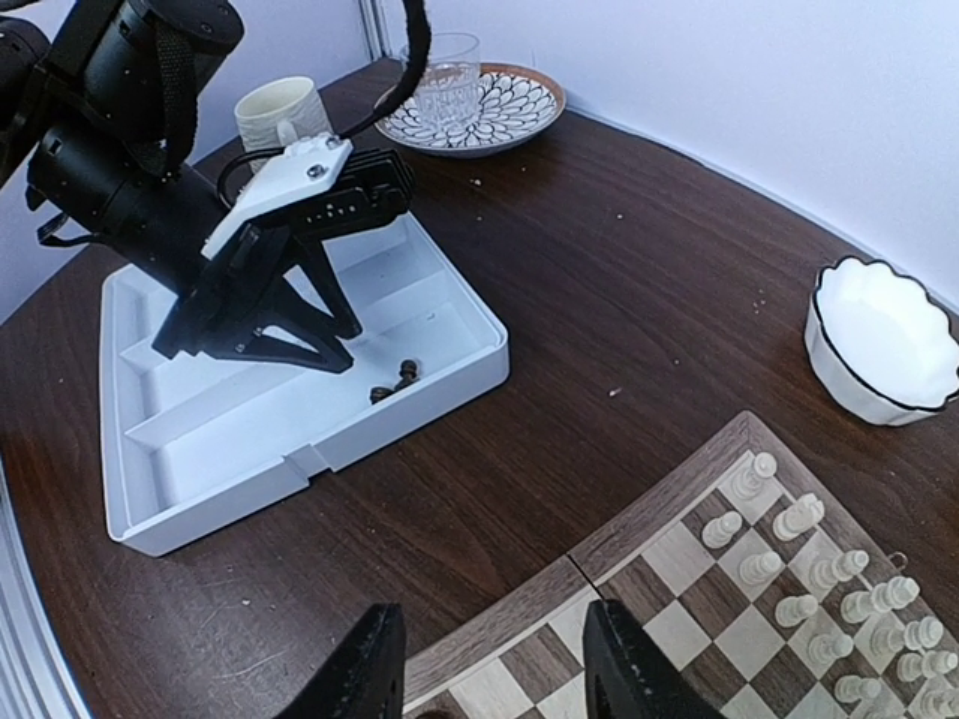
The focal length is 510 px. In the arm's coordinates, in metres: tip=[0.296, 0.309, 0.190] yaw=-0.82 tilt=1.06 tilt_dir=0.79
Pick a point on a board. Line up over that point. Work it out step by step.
Board: pixel (511, 665)
Going straight down, the gripper lands at: (519, 661)
Gap right in the image ≈ -0.004 m
Gap up in the image ≈ -0.002 m
Image right, in the arm's axes = (cos(yaw), sin(yaw)) = (cos(-0.82), sin(-0.82)) = (0.682, -0.731)
Image up, in the arm's axes = (-sin(yaw), cos(yaw)) = (0.731, 0.682)
Move = gap right × image right + gap up × image up = -0.004 × (0.682, -0.731) + (-0.002) × (0.731, 0.682) = (-0.004, 0.002) m
Goal = tip + move = (0.296, 0.309) + (-0.004, 0.002) = (0.292, 0.311) m
Length of the move = √((-0.004)² + 0.002²) = 0.004 m
Lined up to begin with (within 0.02 m)? 0.004 < 0.02, so yes
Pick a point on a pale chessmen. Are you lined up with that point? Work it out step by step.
Pale chessmen: pixel (806, 513)
Going straight down, the gripper lands at: (519, 661)
Gap right in the image ≈ 0.148 m
Gap up in the image ≈ 0.051 m
Image right, in the arm's axes = (cos(yaw), sin(yaw)) = (cos(-0.82), sin(-0.82)) = (0.682, -0.731)
Image up, in the arm's axes = (-sin(yaw), cos(yaw)) = (0.731, 0.682)
Move = gap right × image right + gap up × image up = 0.148 × (0.682, -0.731) + 0.051 × (0.731, 0.682) = (0.138, -0.073) m
Goal = tip + move = (0.296, 0.309) + (0.138, -0.073) = (0.434, 0.236) m
Length of the move = √(0.138² + (-0.073)²) = 0.156 m
Lined up (within 0.02 m)? 0.156 ≥ 0.02, so no
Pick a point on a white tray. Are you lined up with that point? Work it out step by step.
White tray: pixel (212, 441)
Going straight down, the gripper lands at: (519, 661)
Gap right in the image ≈ -0.209 m
Gap up in the image ≈ 0.135 m
Image right, in the arm's axes = (cos(yaw), sin(yaw)) = (cos(-0.82), sin(-0.82)) = (0.682, -0.731)
Image up, in the arm's axes = (-sin(yaw), cos(yaw)) = (0.731, 0.682)
Move = gap right × image right + gap up × image up = -0.209 × (0.682, -0.731) + 0.135 × (0.731, 0.682) = (-0.044, 0.245) m
Goal = tip + move = (0.296, 0.309) + (-0.044, 0.245) = (0.252, 0.554) m
Length of the move = √((-0.044)² + 0.245²) = 0.249 m
Lined up (within 0.02 m)? 0.249 ≥ 0.02, so no
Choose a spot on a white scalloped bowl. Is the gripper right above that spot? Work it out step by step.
White scalloped bowl: pixel (884, 351)
Going straight down, the gripper lands at: (519, 661)
Gap right in the image ≈ 0.299 m
Gap up in the image ≈ 0.178 m
Image right, in the arm's axes = (cos(yaw), sin(yaw)) = (cos(-0.82), sin(-0.82)) = (0.682, -0.731)
Image up, in the arm's axes = (-sin(yaw), cos(yaw)) = (0.731, 0.682)
Move = gap right × image right + gap up × image up = 0.299 × (0.682, -0.731) + 0.178 × (0.731, 0.682) = (0.334, -0.097) m
Goal = tip + move = (0.296, 0.309) + (0.334, -0.097) = (0.630, 0.212) m
Length of the move = √(0.334² + (-0.097)²) = 0.348 m
Lined up (within 0.02 m)? 0.348 ≥ 0.02, so no
